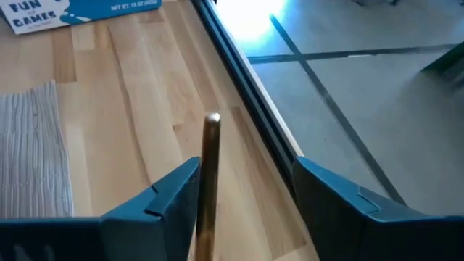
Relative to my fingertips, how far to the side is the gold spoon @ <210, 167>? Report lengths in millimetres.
Around 17 mm left.
